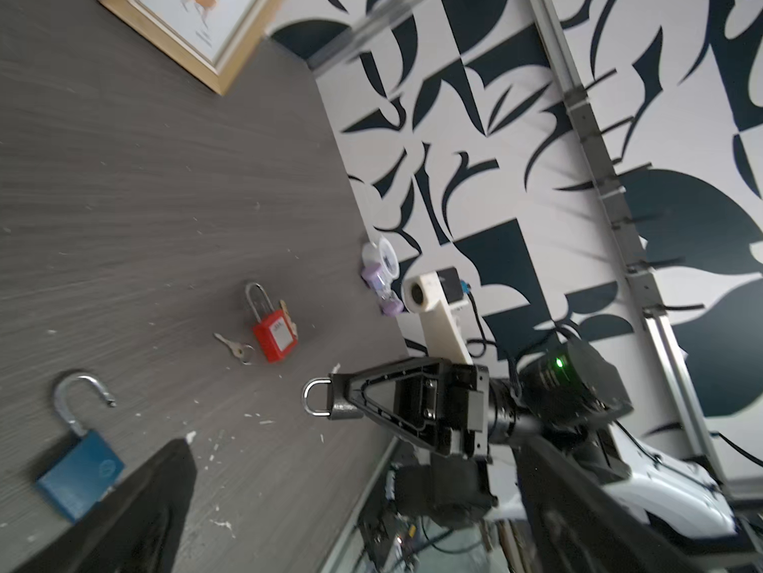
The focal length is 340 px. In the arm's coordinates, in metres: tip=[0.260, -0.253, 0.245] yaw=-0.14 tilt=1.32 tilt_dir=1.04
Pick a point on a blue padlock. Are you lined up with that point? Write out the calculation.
Blue padlock: pixel (77, 483)
Going straight down, the gripper lands at: (13, 509)
Gap right in the image ≈ 0.021 m
Gap up in the image ≈ 0.013 m
Image right, in the arm's axes = (cos(yaw), sin(yaw)) = (cos(-0.14), sin(-0.14)) = (0.990, -0.140)
Image up, in the arm's axes = (-sin(yaw), cos(yaw)) = (0.140, 0.990)
Move = gap right × image right + gap up × image up = 0.021 × (0.990, -0.140) + 0.013 × (0.140, 0.990) = (0.023, 0.010) m
Goal = tip + move = (0.260, -0.253) + (0.023, 0.010) = (0.283, -0.243) m
Distance to move = √(0.023² + 0.010²) = 0.025 m
Lined up (within 0.02 m)? 0.025 ≥ 0.02, so no
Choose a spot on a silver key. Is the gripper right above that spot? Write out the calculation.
Silver key: pixel (238, 348)
Going straight down, the gripper lands at: (13, 509)
Gap right in the image ≈ 0.127 m
Gap up in the image ≈ 0.139 m
Image right, in the arm's axes = (cos(yaw), sin(yaw)) = (cos(-0.14), sin(-0.14)) = (0.990, -0.140)
Image up, in the arm's axes = (-sin(yaw), cos(yaw)) = (0.140, 0.990)
Move = gap right × image right + gap up × image up = 0.127 × (0.990, -0.140) + 0.139 × (0.140, 0.990) = (0.145, 0.120) m
Goal = tip + move = (0.260, -0.253) + (0.145, 0.120) = (0.405, -0.133) m
Distance to move = √(0.145² + 0.120²) = 0.188 m
Lined up (within 0.02 m)? 0.188 ≥ 0.02, so no
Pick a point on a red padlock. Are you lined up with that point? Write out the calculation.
Red padlock: pixel (275, 336)
Going straight down, the gripper lands at: (13, 509)
Gap right in the image ≈ 0.159 m
Gap up in the image ≈ 0.161 m
Image right, in the arm's axes = (cos(yaw), sin(yaw)) = (cos(-0.14), sin(-0.14)) = (0.990, -0.140)
Image up, in the arm's axes = (-sin(yaw), cos(yaw)) = (0.140, 0.990)
Move = gap right × image right + gap up × image up = 0.159 × (0.990, -0.140) + 0.161 × (0.140, 0.990) = (0.180, 0.137) m
Goal = tip + move = (0.260, -0.253) + (0.180, 0.137) = (0.440, -0.116) m
Distance to move = √(0.180² + 0.137²) = 0.226 m
Lined up (within 0.02 m)? 0.226 ≥ 0.02, so no
